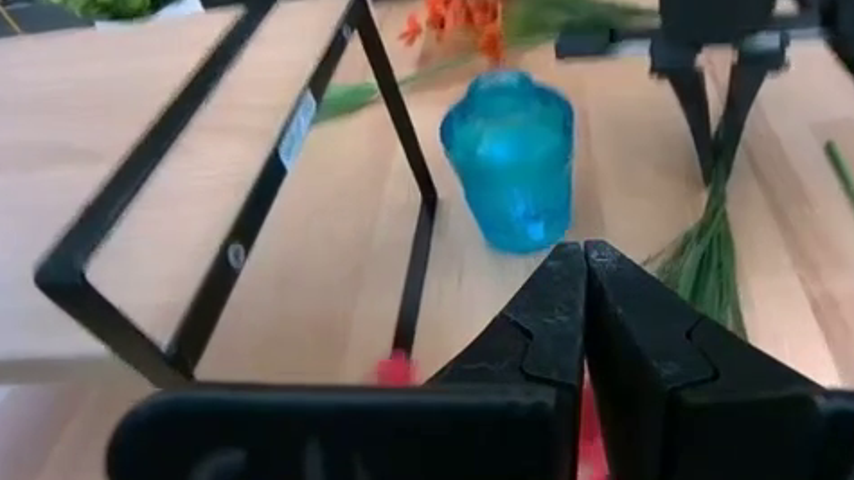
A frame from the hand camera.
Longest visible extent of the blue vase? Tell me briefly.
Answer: Physically, the blue vase is about 4.1 inches in length.
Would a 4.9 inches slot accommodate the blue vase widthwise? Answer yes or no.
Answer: yes
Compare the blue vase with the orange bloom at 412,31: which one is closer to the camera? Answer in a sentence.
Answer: Of the blue vase and the orange bloom at 412,31, the lower depth value goes to the blue vase.
